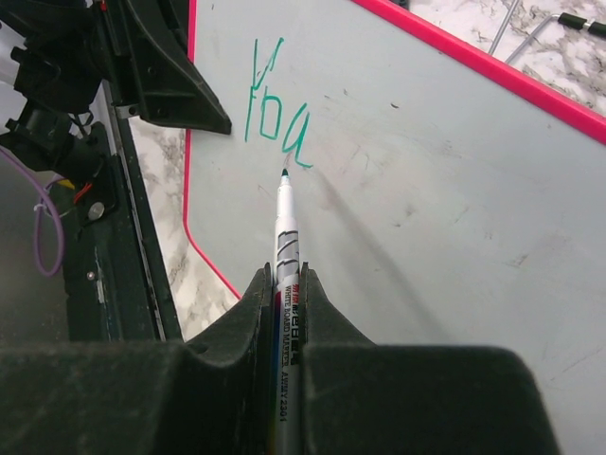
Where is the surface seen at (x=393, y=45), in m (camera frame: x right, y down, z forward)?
(0.037, -0.079, 0.158)

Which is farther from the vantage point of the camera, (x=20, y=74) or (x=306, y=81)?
(x=20, y=74)

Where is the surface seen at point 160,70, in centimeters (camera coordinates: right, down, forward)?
(-10.6, -11.6, 27.0)

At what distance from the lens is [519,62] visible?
41.7cm

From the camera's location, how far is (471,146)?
0.15 meters

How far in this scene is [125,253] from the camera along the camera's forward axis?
1.684 ft

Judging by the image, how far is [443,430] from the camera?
0.03 metres

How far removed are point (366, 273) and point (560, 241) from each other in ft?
0.33

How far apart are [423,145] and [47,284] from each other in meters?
0.58

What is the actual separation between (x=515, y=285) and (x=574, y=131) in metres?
0.07

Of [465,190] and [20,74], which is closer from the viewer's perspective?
[465,190]

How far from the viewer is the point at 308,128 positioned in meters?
0.21

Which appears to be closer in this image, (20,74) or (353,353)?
(353,353)

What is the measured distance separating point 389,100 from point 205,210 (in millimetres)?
216

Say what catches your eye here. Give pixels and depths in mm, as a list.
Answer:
- white marker (287, 246): 143 mm

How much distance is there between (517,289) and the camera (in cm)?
15.8

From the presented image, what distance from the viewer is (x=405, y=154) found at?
0.17m

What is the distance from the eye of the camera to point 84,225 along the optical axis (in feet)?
1.82
